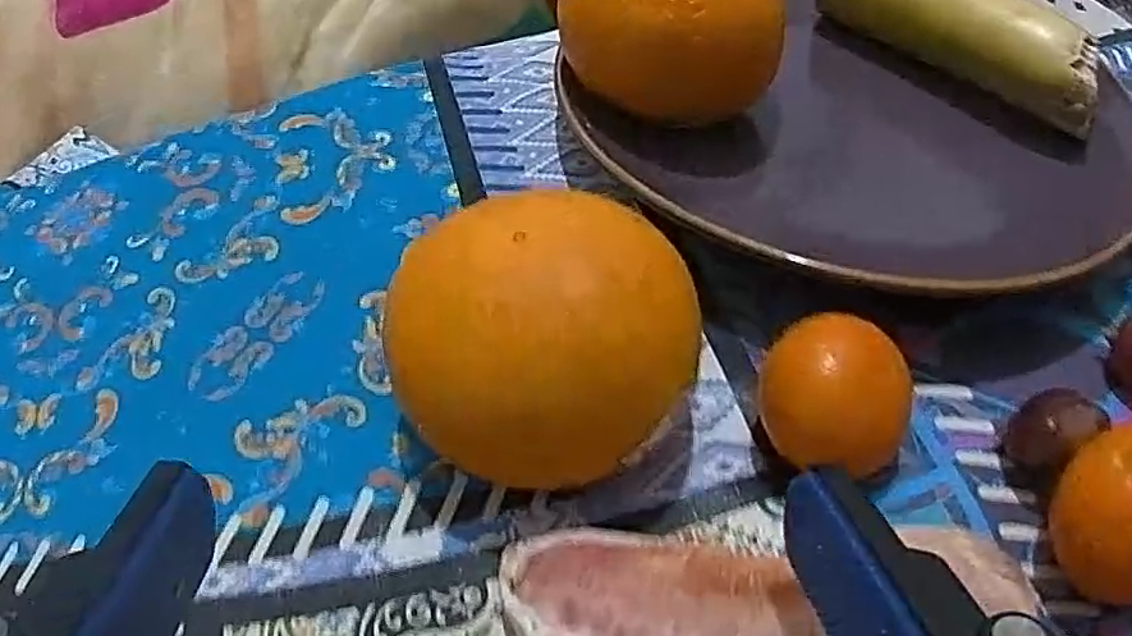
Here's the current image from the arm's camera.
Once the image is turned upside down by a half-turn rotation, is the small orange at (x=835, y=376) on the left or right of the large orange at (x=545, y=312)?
left
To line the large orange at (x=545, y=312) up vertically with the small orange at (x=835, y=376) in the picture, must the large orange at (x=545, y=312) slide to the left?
no
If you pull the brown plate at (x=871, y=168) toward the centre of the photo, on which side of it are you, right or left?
left
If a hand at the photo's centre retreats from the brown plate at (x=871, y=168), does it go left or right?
left
